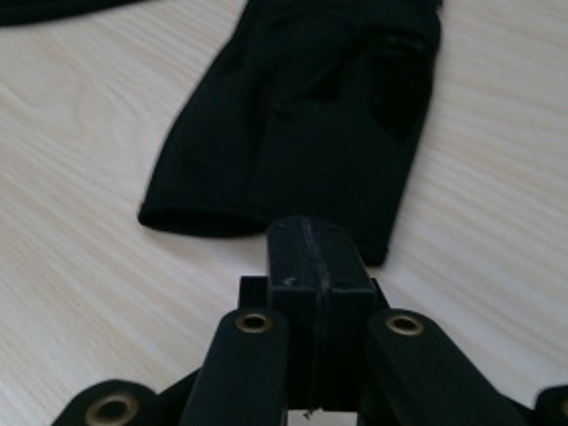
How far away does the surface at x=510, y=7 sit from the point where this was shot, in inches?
That's 9.0 in.
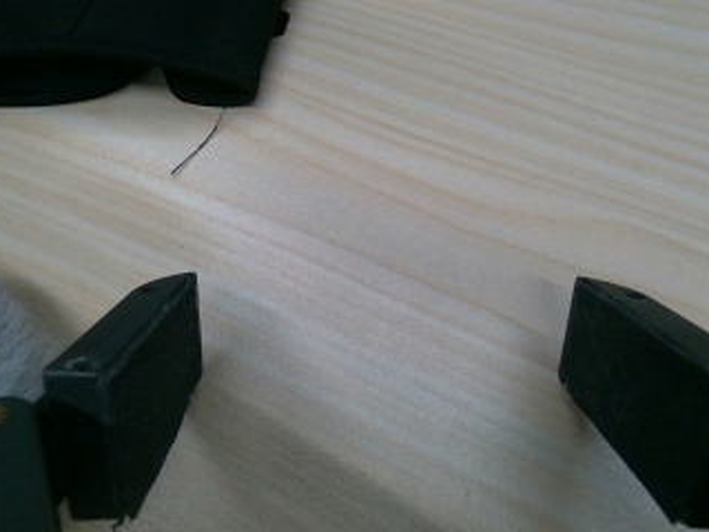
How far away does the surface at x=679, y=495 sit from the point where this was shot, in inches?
That's 2.6 in.
